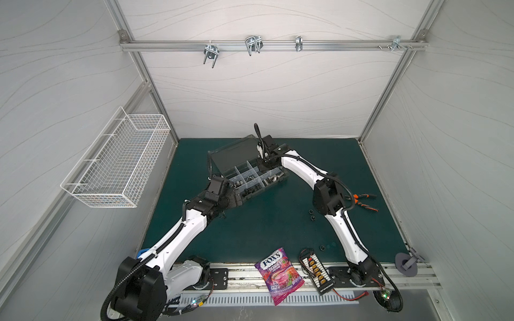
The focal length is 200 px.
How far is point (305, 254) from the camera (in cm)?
80.4
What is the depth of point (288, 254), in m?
0.81
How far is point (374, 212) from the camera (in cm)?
93.1
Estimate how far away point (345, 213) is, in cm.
65.9
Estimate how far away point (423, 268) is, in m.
0.79
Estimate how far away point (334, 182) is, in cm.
63.5
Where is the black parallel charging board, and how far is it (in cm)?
(308, 261), 77.8 cm
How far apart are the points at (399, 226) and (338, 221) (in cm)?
51.7
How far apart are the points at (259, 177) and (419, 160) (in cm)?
71.0
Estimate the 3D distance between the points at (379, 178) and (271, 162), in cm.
73.5
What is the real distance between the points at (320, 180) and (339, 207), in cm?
12.6
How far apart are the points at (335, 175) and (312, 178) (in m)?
0.08
